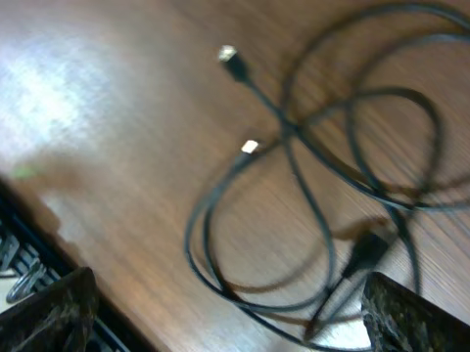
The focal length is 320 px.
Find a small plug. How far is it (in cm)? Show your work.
Position in the image: (231, 60)
Endpoints: (221, 47), (246, 79)
Apparent size = sqrt((246 - 221)^2 + (79 - 47)^2) = 41 px
Real size ≈ 3.5 cm
Depth = focal length * real size / apparent size = 320 * 3.5 / 41 = 27.3 cm
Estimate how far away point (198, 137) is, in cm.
29.7
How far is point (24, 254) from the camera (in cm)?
39.0
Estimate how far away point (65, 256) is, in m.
0.396
